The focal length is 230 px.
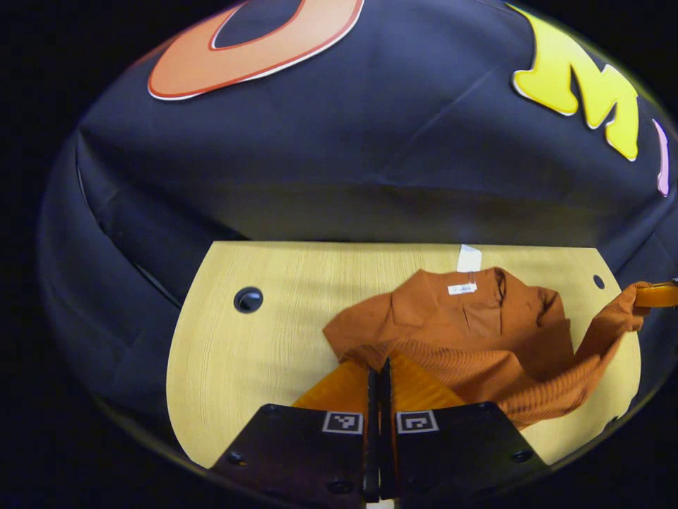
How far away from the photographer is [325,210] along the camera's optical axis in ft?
1.216

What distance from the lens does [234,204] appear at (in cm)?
37.2

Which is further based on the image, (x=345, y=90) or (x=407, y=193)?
(x=407, y=193)

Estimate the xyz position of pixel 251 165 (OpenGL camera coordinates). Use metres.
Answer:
(-0.133, 0.144, -0.287)

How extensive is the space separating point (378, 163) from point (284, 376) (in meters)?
0.372

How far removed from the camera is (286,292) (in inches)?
16.02

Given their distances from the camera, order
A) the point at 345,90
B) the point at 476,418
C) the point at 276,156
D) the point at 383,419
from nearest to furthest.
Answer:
the point at 476,418
the point at 383,419
the point at 345,90
the point at 276,156

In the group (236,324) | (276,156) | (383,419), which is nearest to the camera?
(383,419)

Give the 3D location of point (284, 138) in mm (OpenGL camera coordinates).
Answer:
(-77, 166, -251)

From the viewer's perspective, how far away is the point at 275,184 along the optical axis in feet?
1.052

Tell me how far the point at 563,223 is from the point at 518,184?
205 mm

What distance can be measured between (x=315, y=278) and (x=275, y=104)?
33.7 centimetres

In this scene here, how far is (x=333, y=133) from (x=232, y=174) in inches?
6.68

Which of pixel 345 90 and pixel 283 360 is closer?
pixel 345 90

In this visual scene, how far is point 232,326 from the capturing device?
1.166ft

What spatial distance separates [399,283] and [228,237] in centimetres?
39.2

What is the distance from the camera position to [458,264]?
0.408m

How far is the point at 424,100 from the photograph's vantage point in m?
0.188

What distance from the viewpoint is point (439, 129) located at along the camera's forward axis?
0.707 ft

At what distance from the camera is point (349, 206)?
1.176 feet

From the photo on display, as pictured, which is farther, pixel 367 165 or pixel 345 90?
pixel 367 165

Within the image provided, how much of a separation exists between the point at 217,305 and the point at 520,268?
65.7 centimetres

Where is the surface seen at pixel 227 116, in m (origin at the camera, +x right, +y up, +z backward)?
(-0.160, 0.202, -0.216)
